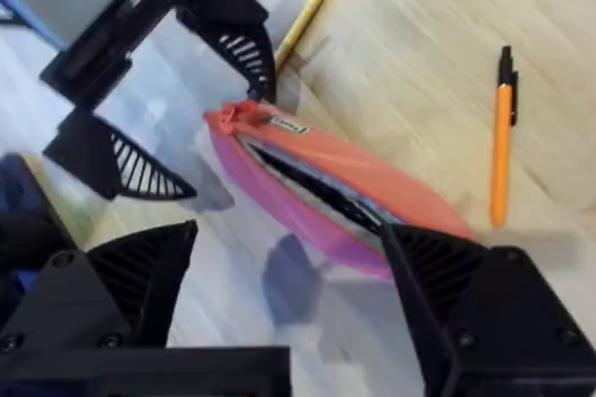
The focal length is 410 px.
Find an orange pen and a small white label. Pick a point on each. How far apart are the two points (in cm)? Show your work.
Orange pen: pixel (507, 90), depth ≈ 31.3 cm
Small white label: pixel (278, 122), depth ≈ 30.7 cm
Offset in the image plane ≈ 17.7 cm
Depth offset = 31.3 − 30.7 = 0.6 cm
Straight-line distance = √(offset in the image plane² + depth offset²) = √(17.7² + 0.6²) = 17.7 cm
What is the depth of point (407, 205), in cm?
26.7
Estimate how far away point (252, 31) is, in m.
0.292
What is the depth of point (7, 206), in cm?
44.5
